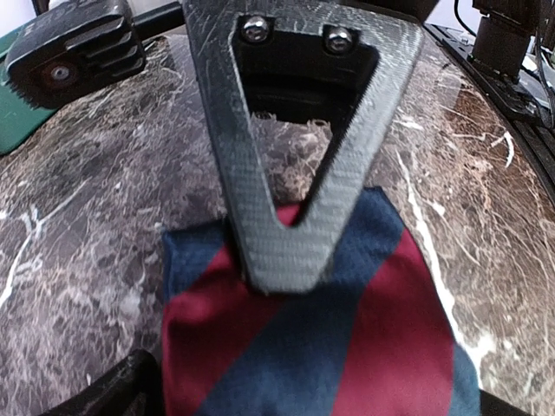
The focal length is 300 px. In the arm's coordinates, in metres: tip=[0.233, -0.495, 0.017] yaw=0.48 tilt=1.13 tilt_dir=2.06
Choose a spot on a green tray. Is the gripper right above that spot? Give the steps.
Green tray: at (20, 120)
Going straight down, the gripper lands at: (277, 366)
Offset right in the image ≈ -0.222 m
Offset up in the image ≈ 0.167 m
Image right, in the arm's axes = (cos(yaw), sin(yaw)) = (cos(0.48), sin(0.48)) = (0.887, 0.462)
Image up, in the arm's axes = (-sin(yaw), cos(yaw)) = (-0.462, 0.887)
Move = offset right × image right + offset up × image up = -0.222 × (0.887, 0.462) + 0.167 × (-0.462, 0.887) = (-0.274, 0.046) m
Goal = tip + move = (0.233, -0.495) + (-0.274, 0.046) = (-0.041, -0.449) m
Length of the move = √((-0.274)² + 0.046²) = 0.278 m
Lined up (within 0.02 m)? 0.278 ≥ 0.02, so no
